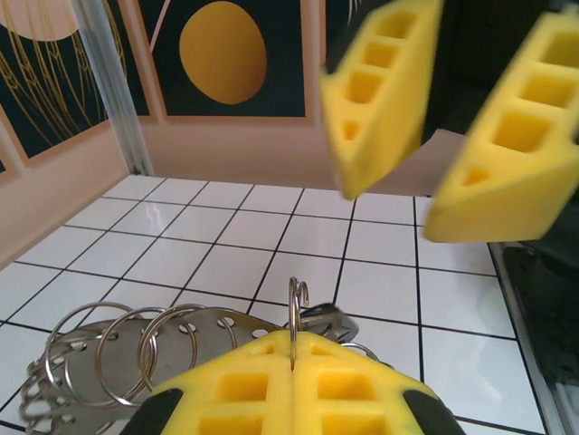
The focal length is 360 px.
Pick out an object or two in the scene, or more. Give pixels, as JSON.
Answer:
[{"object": "keyring", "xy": [292, 310]}]

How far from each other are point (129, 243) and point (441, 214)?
56.8cm

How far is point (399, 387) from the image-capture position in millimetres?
65

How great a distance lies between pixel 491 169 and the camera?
3.29 inches

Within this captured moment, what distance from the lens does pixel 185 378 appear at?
68mm

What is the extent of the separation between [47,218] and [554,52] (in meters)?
0.751

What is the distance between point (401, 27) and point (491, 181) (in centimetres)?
6.0

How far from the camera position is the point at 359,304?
0.434m

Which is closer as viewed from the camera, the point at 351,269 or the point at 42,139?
the point at 351,269

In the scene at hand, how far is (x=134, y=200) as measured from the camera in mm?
687

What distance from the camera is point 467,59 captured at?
134 millimetres

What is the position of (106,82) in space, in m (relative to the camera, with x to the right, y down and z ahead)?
(-0.377, -0.285, 0.736)

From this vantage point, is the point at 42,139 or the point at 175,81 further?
the point at 175,81

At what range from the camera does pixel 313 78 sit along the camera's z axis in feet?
2.138

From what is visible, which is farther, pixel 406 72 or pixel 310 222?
pixel 310 222

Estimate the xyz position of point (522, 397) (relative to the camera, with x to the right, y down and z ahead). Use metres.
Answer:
(0.217, 0.164, 0.328)

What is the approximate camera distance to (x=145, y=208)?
2.168 feet

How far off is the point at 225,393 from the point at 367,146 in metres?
0.073
